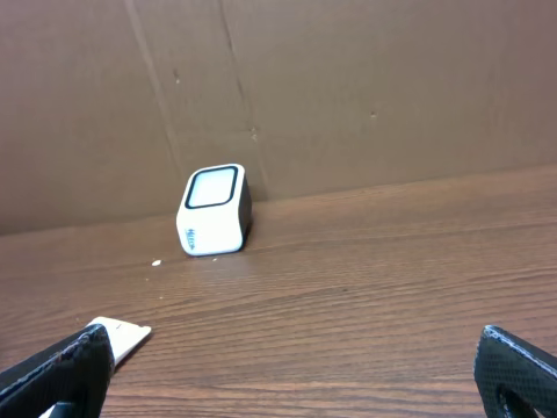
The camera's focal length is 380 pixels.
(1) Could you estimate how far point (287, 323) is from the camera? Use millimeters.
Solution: 376mm
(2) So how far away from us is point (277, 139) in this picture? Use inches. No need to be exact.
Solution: 25in
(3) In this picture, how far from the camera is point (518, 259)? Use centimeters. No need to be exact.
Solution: 39cm
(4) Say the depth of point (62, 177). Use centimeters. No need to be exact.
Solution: 72cm
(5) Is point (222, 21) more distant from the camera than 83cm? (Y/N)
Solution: N
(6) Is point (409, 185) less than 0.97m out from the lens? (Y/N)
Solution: Y
